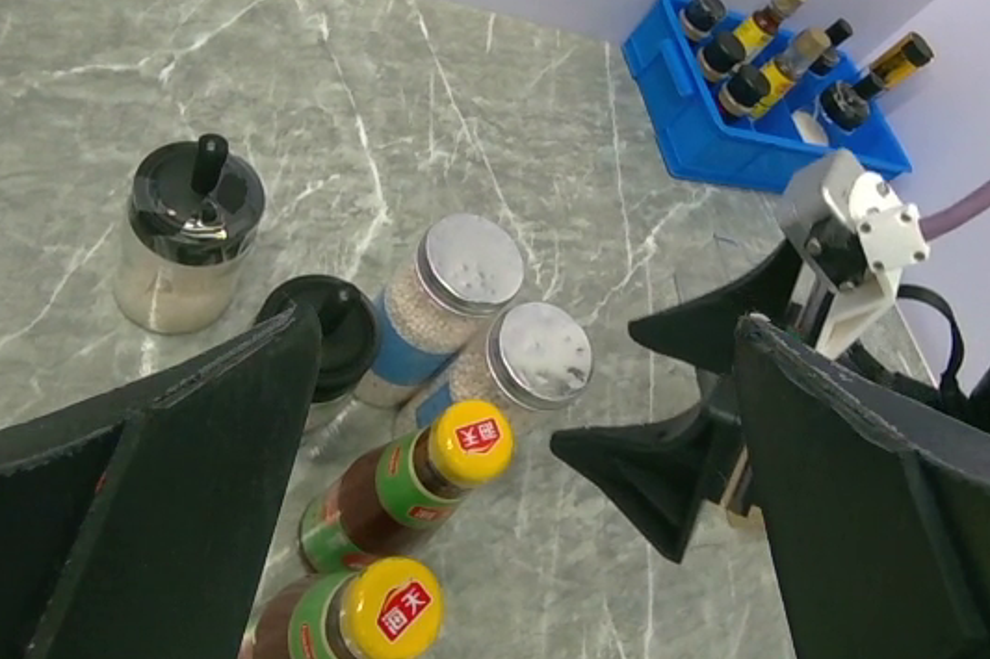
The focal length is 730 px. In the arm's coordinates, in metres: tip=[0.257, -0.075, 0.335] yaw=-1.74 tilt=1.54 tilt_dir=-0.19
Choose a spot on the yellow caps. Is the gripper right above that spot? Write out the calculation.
Yellow caps: pixel (467, 442)
Where the gripper would land: (226, 604)
Error right in the picture ≈ 0.047 m
Error up in the picture ≈ 0.033 m
Picture right, in the arm's axes = (cos(yaw), sin(yaw)) = (cos(-1.74), sin(-1.74)) = (-0.168, -0.986)
Picture up, in the arm's axes = (-sin(yaw), cos(yaw)) = (0.986, -0.168)
Move = error right * picture right + error up * picture up = 0.047 * (-0.168, -0.986) + 0.033 * (0.986, -0.168) = (0.025, -0.052) m
Goal = tip + move = (0.257, -0.075) + (0.025, -0.052) = (0.282, -0.127) m
Length of the move = sqrt(0.025^2 + (-0.052)^2) = 0.058 m
Lined up (within 0.02 m)? 0.058 >= 0.02, so no
